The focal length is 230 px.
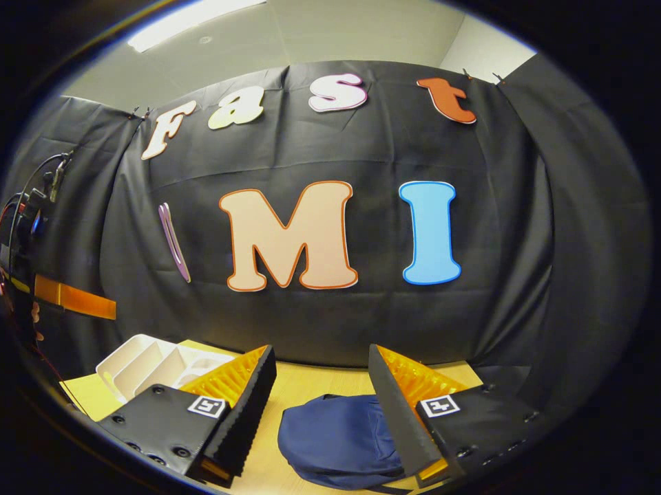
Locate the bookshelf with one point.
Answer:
(149, 361)

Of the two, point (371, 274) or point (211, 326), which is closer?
point (371, 274)

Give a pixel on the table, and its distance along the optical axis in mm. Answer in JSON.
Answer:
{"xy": [310, 381], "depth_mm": 523}

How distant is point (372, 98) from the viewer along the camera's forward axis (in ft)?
1.772

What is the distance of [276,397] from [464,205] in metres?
0.764

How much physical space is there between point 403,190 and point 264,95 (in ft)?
1.975

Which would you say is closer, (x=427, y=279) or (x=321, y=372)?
(x=427, y=279)

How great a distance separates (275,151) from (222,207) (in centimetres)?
23.2

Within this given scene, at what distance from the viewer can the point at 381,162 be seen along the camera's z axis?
532 mm

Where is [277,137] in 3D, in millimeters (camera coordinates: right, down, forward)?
(-150, -364, 559)

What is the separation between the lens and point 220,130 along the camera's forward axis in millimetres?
577

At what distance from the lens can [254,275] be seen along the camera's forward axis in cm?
55.0

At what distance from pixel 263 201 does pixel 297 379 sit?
57.5cm

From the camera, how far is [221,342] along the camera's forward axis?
607 millimetres

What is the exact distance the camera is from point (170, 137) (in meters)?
0.605

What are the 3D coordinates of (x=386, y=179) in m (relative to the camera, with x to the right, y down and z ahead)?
(0.144, -0.198, 0.532)

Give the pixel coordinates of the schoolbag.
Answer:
(331, 436)

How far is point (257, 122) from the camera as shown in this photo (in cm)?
56.8

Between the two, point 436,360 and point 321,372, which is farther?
point 321,372

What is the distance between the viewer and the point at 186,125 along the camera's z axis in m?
0.597
